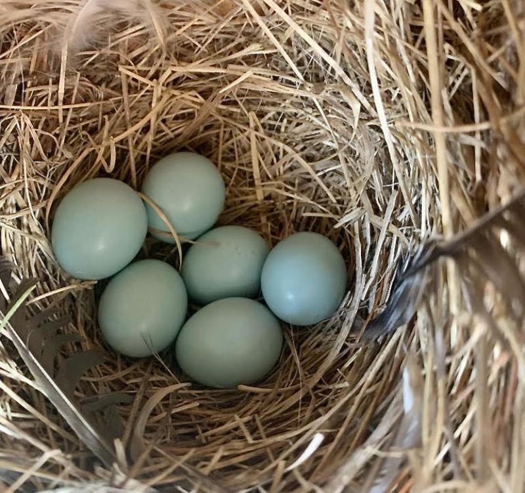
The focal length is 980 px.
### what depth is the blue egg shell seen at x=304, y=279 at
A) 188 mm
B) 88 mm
A)

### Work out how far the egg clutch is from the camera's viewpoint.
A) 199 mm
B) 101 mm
A)

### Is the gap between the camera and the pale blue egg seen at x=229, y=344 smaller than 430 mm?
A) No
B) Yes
B)

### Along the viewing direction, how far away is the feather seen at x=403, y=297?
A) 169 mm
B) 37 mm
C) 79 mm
A)

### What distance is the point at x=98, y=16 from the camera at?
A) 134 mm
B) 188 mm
B)

